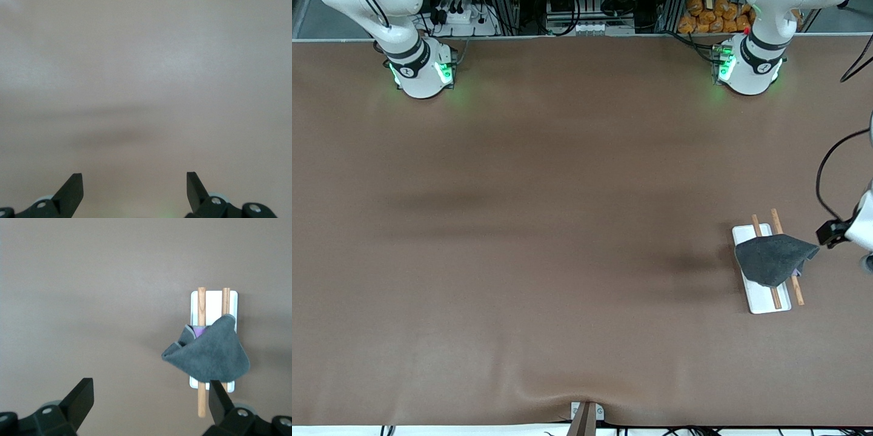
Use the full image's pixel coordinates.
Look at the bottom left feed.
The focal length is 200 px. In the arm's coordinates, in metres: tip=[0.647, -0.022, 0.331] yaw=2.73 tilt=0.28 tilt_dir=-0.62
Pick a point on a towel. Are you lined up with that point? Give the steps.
Towel: at (210, 355)
Where the gripper would land: (186, 348)
Gap right in the picture ≈ 0.039 m
Gap up in the picture ≈ -0.014 m
Picture right, in the arm's axes = (cos(yaw), sin(yaw)) = (cos(2.73), sin(2.73)) = (-0.916, 0.400)
Picture up, in the arm's axes = (-sin(yaw), cos(yaw)) = (-0.400, -0.916)
Move = gap right * picture right + gap up * picture up = 0.039 * (-0.916, 0.400) + (-0.014) * (-0.400, -0.916) = (-0.030, 0.028) m
New position = tip + move = (0.647, -0.022) + (-0.030, 0.028) = (0.617, 0.006) m
Length of the move = sqrt((-0.030)^2 + 0.028^2) = 0.041 m
Lined up (within 0.02 m)? 0.041 >= 0.02, so no
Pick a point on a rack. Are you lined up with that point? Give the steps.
Rack: at (233, 302)
Where the gripper would land: (186, 348)
Gap right in the picture ≈ 0.087 m
Gap up in the picture ≈ 0.083 m
Picture right, in the arm's axes = (cos(yaw), sin(yaw)) = (cos(2.73), sin(2.73)) = (-0.916, 0.400)
Picture up, in the arm's axes = (-sin(yaw), cos(yaw)) = (-0.400, -0.916)
Move = gap right * picture right + gap up * picture up = 0.087 * (-0.916, 0.400) + 0.083 * (-0.400, -0.916) = (-0.113, -0.041) m
New position = tip + move = (0.647, -0.022) + (-0.113, -0.041) = (0.534, -0.063) m
Length of the move = sqrt((-0.113)^2 + (-0.041)^2) = 0.120 m
Lined up (within 0.02 m)? 0.120 >= 0.02, so no
